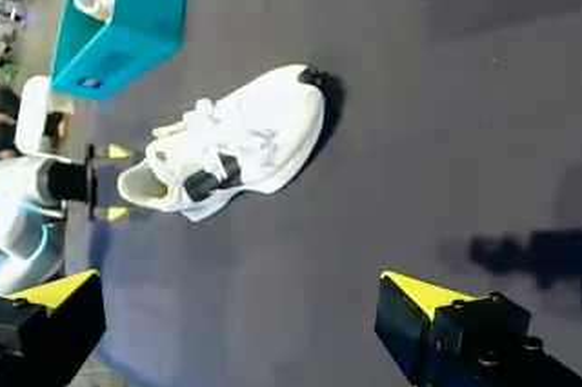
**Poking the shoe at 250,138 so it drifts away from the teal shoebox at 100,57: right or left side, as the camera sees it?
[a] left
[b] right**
[a] left

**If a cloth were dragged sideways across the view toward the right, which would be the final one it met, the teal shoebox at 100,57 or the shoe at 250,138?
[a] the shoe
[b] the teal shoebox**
[a] the shoe

